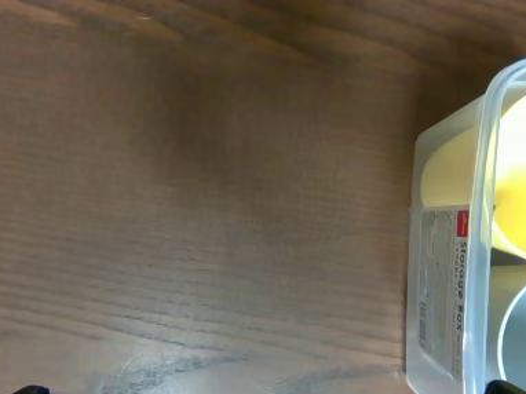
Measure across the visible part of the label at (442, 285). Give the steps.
Physical size ≈ 7.9 cm
Edge pixels: (440, 365), (444, 209)
Size in the image = sqrt((444 - 440)^2 + (365 - 209)^2) = 156 px
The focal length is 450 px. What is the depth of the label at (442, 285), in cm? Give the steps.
Depth = focal length * physical size / size in the image = 450 * 7.9 / 156 = 22.8 cm
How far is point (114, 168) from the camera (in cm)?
26.0
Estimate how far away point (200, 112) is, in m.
0.262
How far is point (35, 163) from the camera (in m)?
0.256
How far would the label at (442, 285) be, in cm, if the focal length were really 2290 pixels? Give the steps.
Depth = focal length * physical size / size in the image = 2290 * 7.9 / 156 = 116.0 cm
